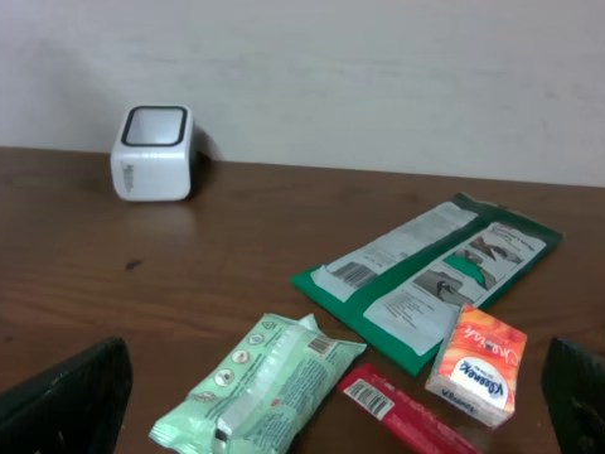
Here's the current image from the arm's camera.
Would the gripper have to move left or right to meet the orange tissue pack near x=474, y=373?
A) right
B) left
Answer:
A)
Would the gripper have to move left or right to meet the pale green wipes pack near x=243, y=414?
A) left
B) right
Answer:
A)
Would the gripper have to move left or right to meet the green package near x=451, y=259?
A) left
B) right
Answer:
B)
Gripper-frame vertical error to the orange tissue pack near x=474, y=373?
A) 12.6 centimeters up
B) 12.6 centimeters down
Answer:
B)
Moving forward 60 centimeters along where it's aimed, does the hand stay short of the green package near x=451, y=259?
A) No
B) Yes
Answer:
A)
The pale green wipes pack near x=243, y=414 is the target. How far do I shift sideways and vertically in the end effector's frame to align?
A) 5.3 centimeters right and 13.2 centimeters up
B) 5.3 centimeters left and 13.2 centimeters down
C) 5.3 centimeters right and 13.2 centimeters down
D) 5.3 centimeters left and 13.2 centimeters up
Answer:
B)
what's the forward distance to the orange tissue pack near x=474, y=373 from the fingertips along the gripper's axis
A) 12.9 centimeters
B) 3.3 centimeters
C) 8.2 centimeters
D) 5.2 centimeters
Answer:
A)
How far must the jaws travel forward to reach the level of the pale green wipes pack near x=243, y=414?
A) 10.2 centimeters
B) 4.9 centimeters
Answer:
A)
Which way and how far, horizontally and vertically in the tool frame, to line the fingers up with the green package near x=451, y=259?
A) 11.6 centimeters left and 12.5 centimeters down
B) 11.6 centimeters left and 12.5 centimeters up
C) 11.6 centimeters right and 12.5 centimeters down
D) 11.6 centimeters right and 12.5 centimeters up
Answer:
C)
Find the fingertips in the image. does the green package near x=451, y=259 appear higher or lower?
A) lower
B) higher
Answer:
B)
